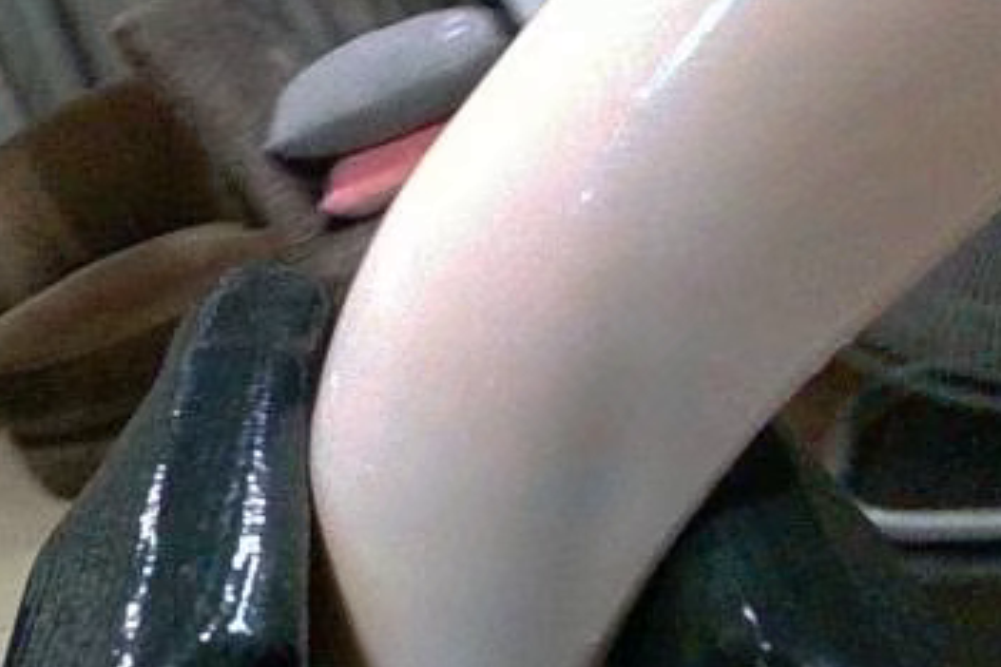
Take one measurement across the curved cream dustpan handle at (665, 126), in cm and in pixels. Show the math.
Physical size ≈ 2.4 cm
Opposite edges: (532, 26), (892, 297)
Size in the image = √((892 − 532)² + (297 − 26)²) = 451 px
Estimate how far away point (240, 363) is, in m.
0.068
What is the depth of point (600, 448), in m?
0.060
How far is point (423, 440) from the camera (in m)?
0.063
